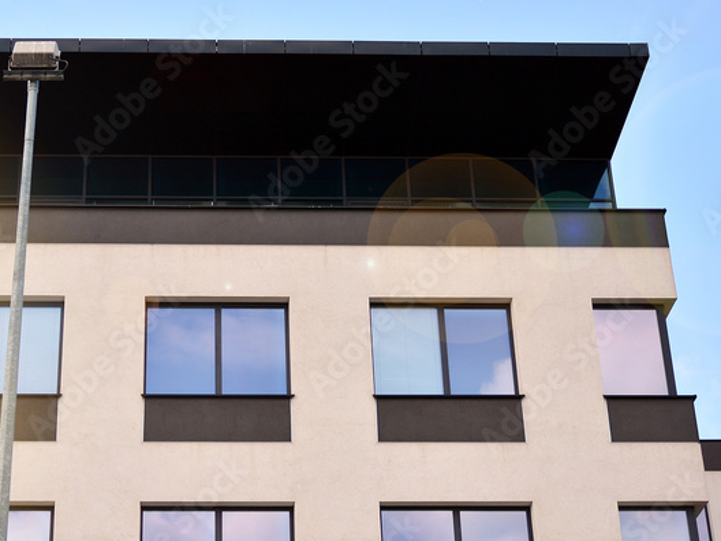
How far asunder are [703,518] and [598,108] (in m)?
10.2

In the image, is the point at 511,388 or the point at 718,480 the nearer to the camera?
the point at 511,388

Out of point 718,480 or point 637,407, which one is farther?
point 718,480

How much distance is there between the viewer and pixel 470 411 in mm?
17342

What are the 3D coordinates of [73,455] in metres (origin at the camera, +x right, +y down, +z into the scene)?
(-4.40, 2.84, 16.04)

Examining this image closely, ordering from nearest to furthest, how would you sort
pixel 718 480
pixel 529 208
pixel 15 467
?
1. pixel 15 467
2. pixel 529 208
3. pixel 718 480

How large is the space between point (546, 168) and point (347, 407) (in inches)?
226

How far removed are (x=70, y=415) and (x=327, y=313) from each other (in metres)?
4.45

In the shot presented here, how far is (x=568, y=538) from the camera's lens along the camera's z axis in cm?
1665

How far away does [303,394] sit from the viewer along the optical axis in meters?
17.0

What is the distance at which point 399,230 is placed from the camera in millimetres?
18342

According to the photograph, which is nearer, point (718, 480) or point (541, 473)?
point (541, 473)

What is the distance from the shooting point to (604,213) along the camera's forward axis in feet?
62.2

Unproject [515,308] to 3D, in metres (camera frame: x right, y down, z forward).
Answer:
(2.53, 0.62, 18.07)

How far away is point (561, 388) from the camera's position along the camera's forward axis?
17568 millimetres

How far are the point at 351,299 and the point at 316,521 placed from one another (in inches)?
145

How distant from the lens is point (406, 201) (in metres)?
18.7

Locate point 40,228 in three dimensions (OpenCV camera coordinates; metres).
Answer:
(-5.34, -0.70, 17.46)

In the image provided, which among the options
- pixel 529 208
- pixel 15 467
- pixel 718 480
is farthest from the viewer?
pixel 718 480

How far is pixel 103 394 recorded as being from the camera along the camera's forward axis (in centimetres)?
1649

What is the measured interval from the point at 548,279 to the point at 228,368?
5.53 m

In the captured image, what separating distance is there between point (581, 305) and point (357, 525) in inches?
208

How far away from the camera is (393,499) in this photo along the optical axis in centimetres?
1653
